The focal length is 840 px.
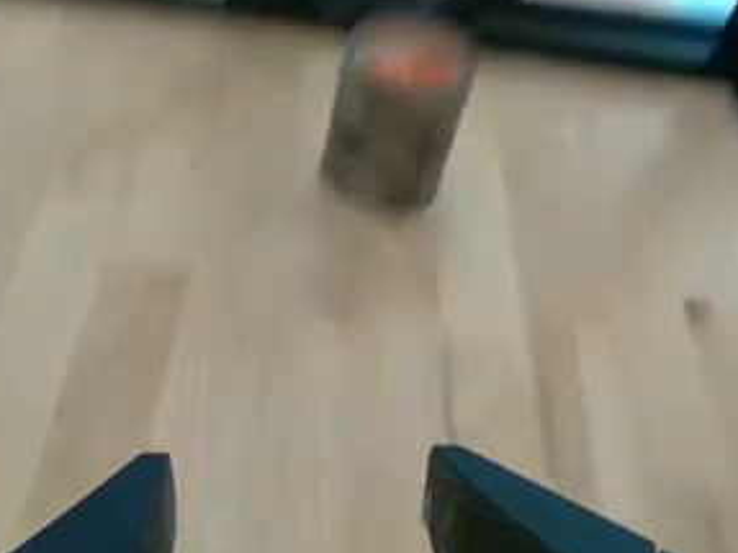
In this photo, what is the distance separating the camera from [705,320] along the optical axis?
508 millimetres

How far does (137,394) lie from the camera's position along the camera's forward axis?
388 mm

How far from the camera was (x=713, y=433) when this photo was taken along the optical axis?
0.45 m

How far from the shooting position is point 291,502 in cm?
36.5

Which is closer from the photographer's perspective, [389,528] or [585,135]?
[389,528]

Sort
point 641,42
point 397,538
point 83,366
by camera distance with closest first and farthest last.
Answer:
1. point 397,538
2. point 83,366
3. point 641,42

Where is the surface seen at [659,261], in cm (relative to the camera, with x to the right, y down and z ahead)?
(17.0, -0.8, 53.9)

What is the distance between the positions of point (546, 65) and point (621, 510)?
0.39 meters

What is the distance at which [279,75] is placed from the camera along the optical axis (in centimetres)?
61.3

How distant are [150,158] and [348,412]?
0.725ft

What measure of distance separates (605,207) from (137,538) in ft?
1.72

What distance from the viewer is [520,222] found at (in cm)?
54.1

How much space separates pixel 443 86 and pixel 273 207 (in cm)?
11.9

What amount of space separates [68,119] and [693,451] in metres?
0.41

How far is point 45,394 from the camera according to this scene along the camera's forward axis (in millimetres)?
376

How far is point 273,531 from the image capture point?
35.2 cm

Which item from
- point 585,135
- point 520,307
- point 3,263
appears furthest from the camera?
point 585,135

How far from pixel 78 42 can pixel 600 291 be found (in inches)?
15.75

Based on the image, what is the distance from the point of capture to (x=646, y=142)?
2.079ft

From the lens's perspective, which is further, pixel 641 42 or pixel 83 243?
pixel 641 42

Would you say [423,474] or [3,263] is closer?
[423,474]

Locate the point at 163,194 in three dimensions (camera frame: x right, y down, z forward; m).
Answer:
(-0.125, -0.050, 0.496)

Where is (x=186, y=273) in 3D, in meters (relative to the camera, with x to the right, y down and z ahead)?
(-0.101, -0.002, 0.452)
